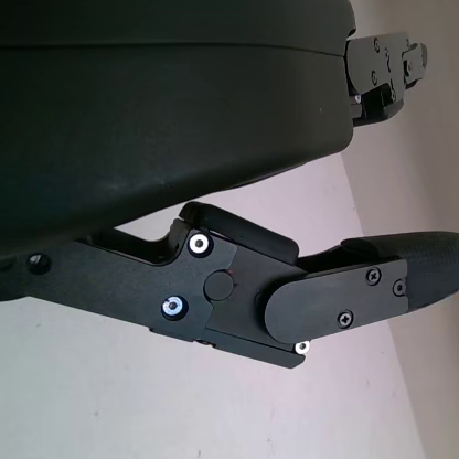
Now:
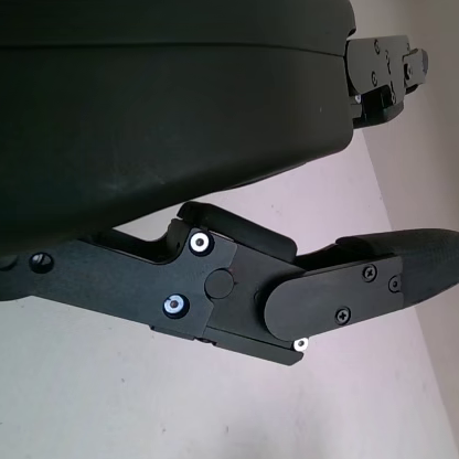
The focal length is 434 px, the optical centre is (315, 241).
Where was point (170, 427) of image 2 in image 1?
[138, 455]
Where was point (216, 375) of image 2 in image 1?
[186, 399]
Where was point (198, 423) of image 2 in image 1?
[167, 448]
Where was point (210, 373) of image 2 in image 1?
[179, 397]
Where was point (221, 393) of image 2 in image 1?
[190, 416]
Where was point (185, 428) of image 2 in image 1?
[154, 455]
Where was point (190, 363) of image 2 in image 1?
[159, 388]
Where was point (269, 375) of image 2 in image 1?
[240, 395]
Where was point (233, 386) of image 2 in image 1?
[203, 408]
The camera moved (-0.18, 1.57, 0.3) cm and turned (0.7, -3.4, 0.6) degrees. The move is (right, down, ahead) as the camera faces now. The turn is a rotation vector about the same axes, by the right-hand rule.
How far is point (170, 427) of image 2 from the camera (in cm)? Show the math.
In image 1: (138, 455)
Lens distortion: small
Corrected for the turn = (138, 455) rotated by (-0.7, 3.4, -0.6) degrees = (169, 459)
Parallax in y = 459 - 427 = 32 px
Pixels from centre = 459 - 241 = 218 px
Depth = (focal length * move down - pixels from centre * move ahead) / parallax = (434 * 1.57 - 218 * 0.3) / 32 = (681.38 - 65.4) / 32 = 615.98 / 32 = 19.2 cm
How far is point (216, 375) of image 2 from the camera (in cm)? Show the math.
In image 1: (186, 399)
Lens distortion: small
Corrected for the turn = (186, 399) rotated by (-0.7, 3.4, -0.6) degrees = (215, 404)
Parallax in y = 404 - 375 = 29 px
Pixels from centre = 404 - 241 = 163 px
Depth = (focal length * move down - pixels from centre * move ahead) / parallax = (434 * 1.57 - 163 * 0.3) / 29 = (681.38 - 48.9) / 29 = 632.48 / 29 = 21.8 cm
